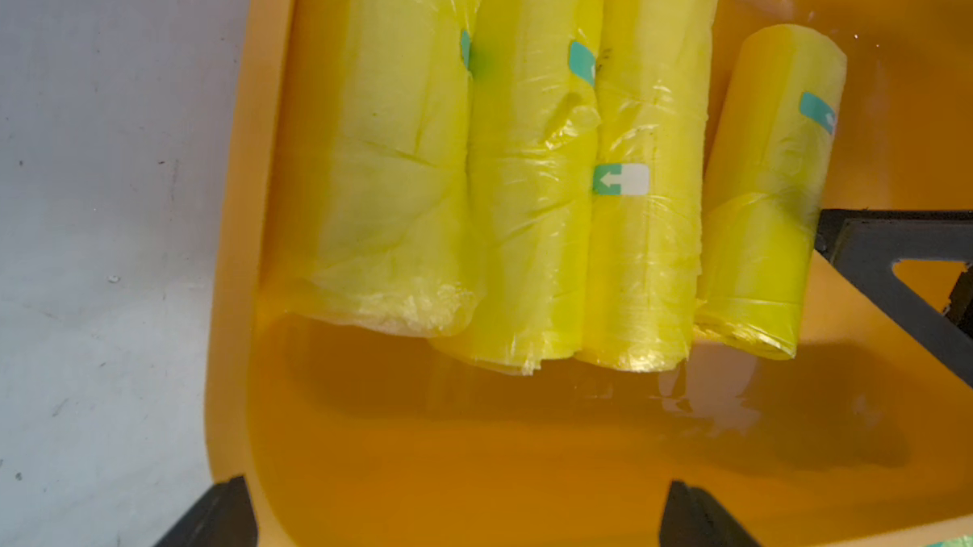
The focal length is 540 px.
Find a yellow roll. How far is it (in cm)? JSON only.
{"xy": [774, 142], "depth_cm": 21.1}
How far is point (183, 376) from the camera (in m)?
0.16
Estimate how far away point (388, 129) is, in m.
0.14
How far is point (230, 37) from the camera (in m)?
0.18
